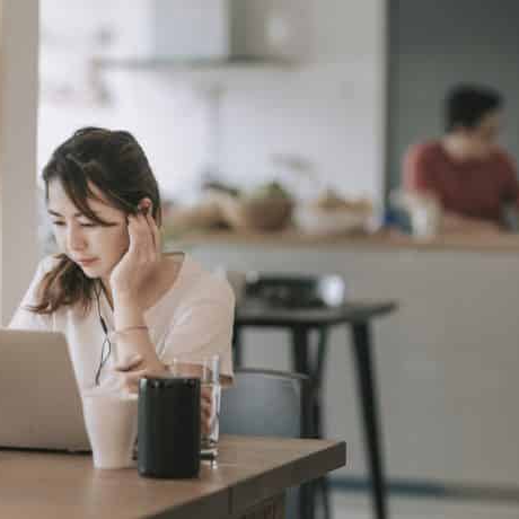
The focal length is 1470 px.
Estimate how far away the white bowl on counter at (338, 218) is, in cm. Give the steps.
Opposite edges: (294, 219), (372, 219)
Real size ≈ 28.3 cm
Size in the image = 372 - 294 = 78 px
Distance from the camera = focal length * real size / size in the image = 1470 * 28.3 / 78 = 533.3 cm
